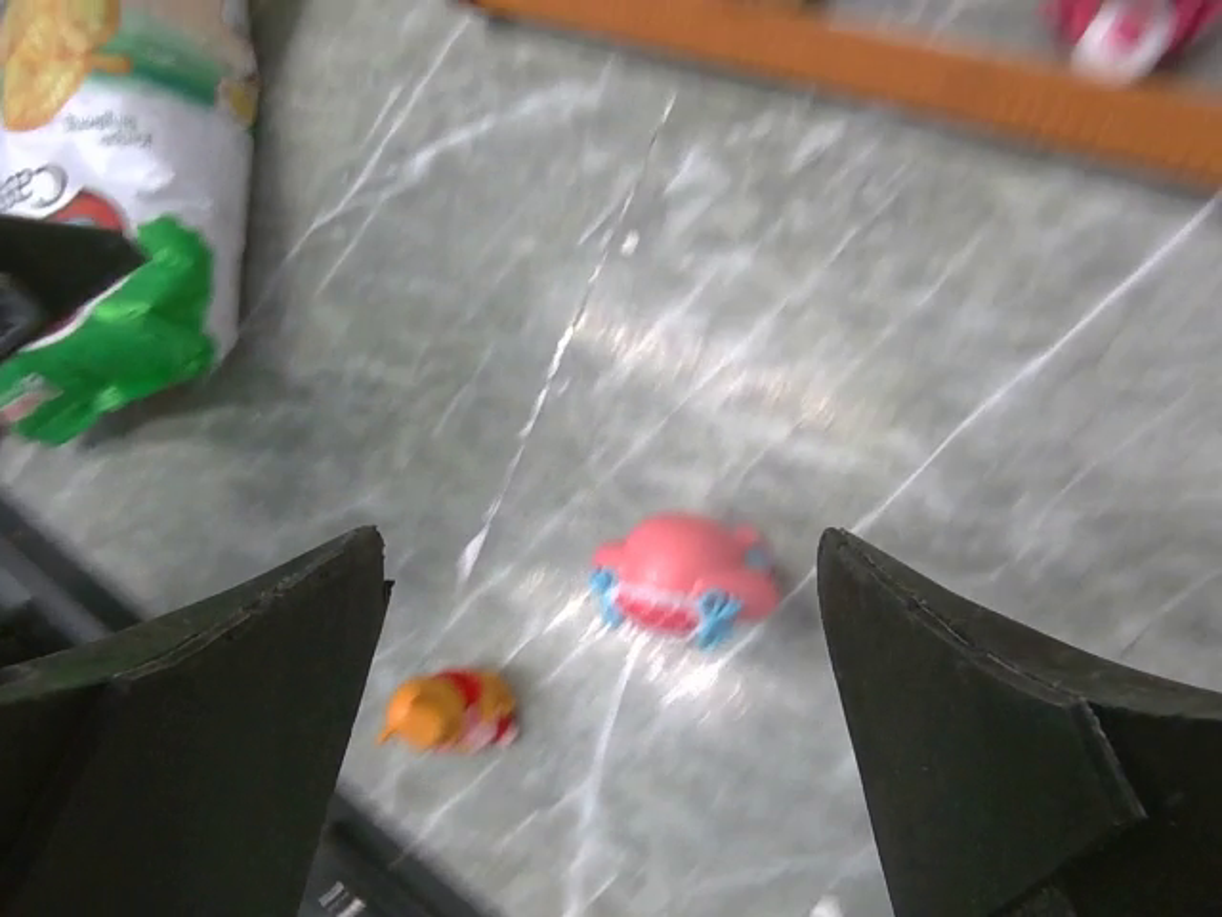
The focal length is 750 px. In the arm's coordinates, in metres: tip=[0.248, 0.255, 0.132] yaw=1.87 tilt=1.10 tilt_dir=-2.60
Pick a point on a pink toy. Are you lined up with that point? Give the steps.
Pink toy: pixel (678, 574)
Going straight down, the gripper lands at: (721, 560)
Gap right in the image ≈ -0.011 m
Gap up in the image ≈ -0.004 m
Image right, in the arm's axes = (cos(yaw), sin(yaw)) = (cos(1.87), sin(1.87)) = (-0.295, 0.956)
Image up, in the arm's axes = (-sin(yaw), cos(yaw)) = (-0.956, -0.295)
Move = gap right * image right + gap up * image up = -0.011 * (-0.295, 0.956) + (-0.004) * (-0.956, -0.295) = (0.007, -0.009) m
New position = tip + move = (0.248, 0.255) + (0.007, -0.009) = (0.255, 0.246) m
Distance to move = sqrt(0.007^2 + (-0.009)^2) = 0.011 m
Lined up (within 0.02 m)? 0.011 < 0.02, so yes
